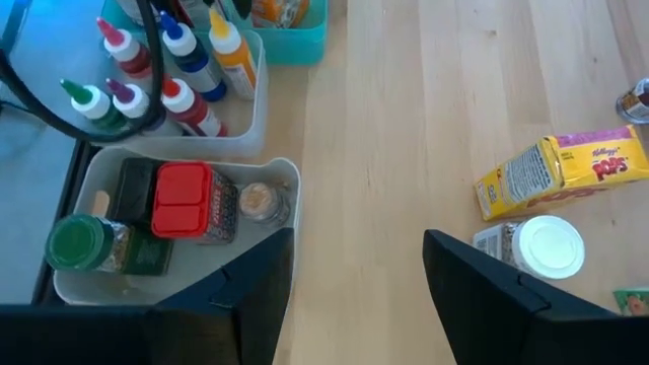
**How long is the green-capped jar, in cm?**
End to end, the green-capped jar spans about 10.5 cm.

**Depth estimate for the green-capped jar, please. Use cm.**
Looking through the camera, the green-capped jar is about 24.2 cm away.

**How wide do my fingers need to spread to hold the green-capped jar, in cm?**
The true width of the green-capped jar is 3.9 cm.

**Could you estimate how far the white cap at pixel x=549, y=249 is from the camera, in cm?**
Relative to the camera, the white cap at pixel x=549, y=249 sits at a depth of 22.9 cm.

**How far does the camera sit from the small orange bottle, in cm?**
From the look of it, the small orange bottle is 32.4 cm from the camera.

